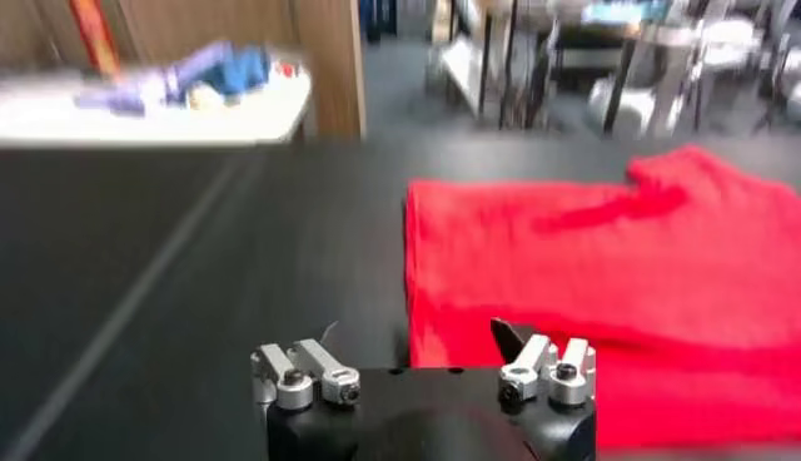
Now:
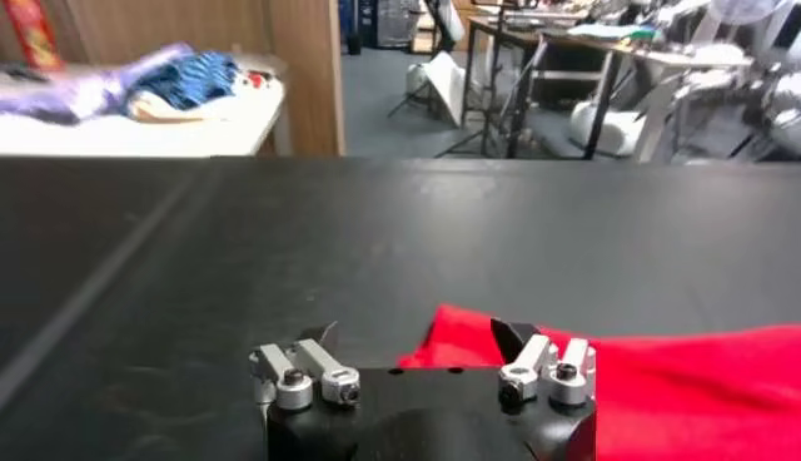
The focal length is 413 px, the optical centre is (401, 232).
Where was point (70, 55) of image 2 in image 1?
[124, 54]
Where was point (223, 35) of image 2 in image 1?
[255, 31]
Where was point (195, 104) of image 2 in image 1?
[239, 92]
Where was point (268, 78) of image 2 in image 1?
[297, 67]
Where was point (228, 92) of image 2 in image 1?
[265, 80]
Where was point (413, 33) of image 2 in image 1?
[432, 20]
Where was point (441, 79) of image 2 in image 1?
[458, 66]
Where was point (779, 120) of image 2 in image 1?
[795, 95]
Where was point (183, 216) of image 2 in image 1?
[241, 178]
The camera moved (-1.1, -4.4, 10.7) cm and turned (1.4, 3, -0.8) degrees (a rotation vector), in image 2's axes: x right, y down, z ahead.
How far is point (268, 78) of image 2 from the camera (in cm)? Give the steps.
Same point in image 1: (297, 67)
Lens distortion: small
Corrected for the turn = (297, 67) rotated by (-1.4, -3, 0.8) degrees = (277, 75)
Disparity in x = 277 - 268 = 9 px, too small to triangulate
Depth by eye ≈ 90.7 cm
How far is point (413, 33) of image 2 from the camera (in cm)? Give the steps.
Same point in image 1: (432, 20)
Lens distortion: small
Corrected for the turn = (432, 20) rotated by (-1.4, -3, 0.8) degrees = (413, 33)
Disparity in x = 413 - 413 = 0 px, too small to triangulate
Depth by eye ≈ 548.4 cm
